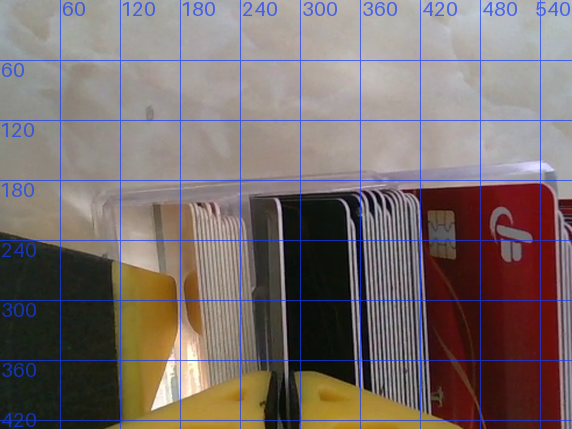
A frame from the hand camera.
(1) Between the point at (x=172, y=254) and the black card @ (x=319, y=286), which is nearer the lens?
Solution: the black card @ (x=319, y=286)
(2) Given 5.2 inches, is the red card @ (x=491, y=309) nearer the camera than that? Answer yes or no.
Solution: yes
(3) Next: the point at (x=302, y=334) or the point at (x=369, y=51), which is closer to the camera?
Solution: the point at (x=302, y=334)
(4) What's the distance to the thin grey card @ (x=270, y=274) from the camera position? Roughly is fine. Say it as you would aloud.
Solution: four inches
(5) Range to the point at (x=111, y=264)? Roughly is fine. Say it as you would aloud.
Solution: three inches
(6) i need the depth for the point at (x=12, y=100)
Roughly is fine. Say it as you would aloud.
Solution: six inches
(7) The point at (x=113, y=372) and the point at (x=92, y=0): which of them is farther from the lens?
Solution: the point at (x=92, y=0)
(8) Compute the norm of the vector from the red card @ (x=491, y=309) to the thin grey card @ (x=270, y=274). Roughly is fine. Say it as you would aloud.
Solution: two inches
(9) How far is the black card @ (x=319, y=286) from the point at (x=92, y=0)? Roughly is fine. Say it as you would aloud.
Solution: five inches
